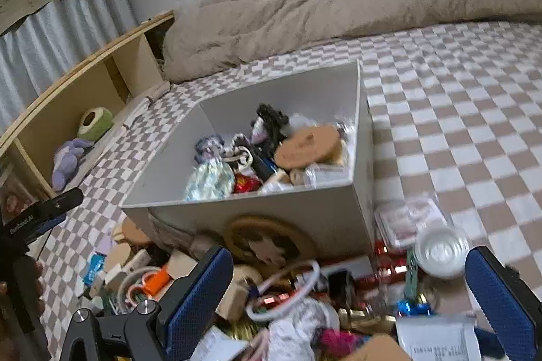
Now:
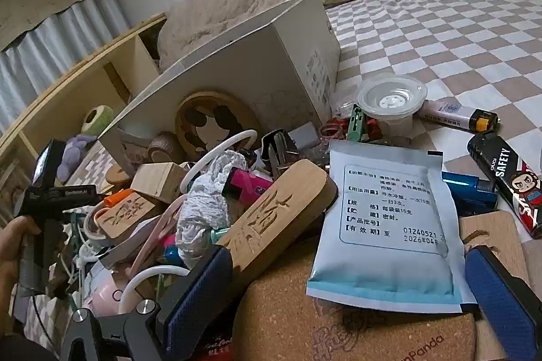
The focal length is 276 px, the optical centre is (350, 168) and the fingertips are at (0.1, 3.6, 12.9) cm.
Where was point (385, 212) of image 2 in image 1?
out of view
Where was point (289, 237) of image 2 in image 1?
out of view
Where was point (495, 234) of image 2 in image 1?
out of view
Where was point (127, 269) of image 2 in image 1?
out of view
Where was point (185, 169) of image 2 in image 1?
[246, 289]
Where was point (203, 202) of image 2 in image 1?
[295, 352]
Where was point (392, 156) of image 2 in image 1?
[440, 323]
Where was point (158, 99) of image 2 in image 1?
[207, 207]
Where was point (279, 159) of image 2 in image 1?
[348, 304]
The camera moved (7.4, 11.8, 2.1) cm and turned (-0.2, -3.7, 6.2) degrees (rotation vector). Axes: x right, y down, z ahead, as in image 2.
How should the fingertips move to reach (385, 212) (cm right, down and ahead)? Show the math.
Same point in image 1: out of view, so can't triangulate
Estimated depth ≈ 11.8 cm
Right of the camera = (x − centre x) × depth / focal length = (385 − 350) × 11.8 / 276 = 1.5 cm
Down from the camera = (y − centre y) × depth / focal length = (212 − 168) × 11.8 / 276 = 1.9 cm
Offset = (right, down, depth) − fingertips = (1.5, 1.9, 11.8) − (0.1, 3.6, 12.9) = (1.4, -1.7, -1.1) cm
Between the fingers? no
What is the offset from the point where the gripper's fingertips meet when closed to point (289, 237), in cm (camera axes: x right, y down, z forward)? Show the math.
Same point in image 1: out of view, so can't triangulate
Estimated depth ≈ 11.5 cm
Right of the camera ≈ -2.7 cm
Down from the camera ≈ 3.0 cm
Offset = (right, down, depth) − fingertips = (-2.7, 3.0, 11.5) − (0.1, 3.6, 12.9) = (-2.8, -0.6, -1.4) cm
Between the fingers? maybe
